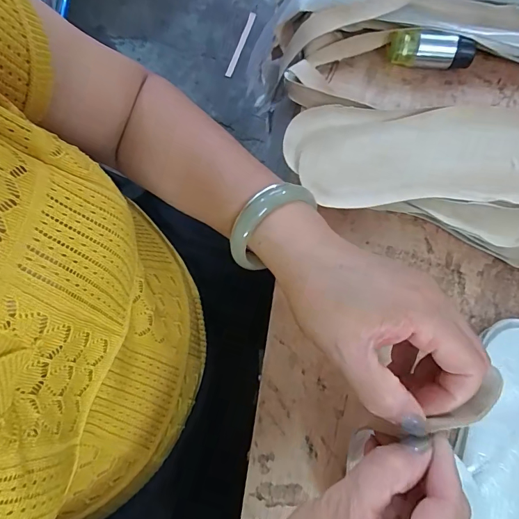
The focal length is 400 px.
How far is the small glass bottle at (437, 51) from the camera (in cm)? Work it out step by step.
Edge pixels: (387, 45), (475, 52)
Real span ≈ 8.9 cm
Span in the image = sqrt((475 - 387)^2 + (52 - 45)^2) = 88 px
Depth = focal length * real span / span in the image = 400 * 8.9 / 88 = 40.5 cm
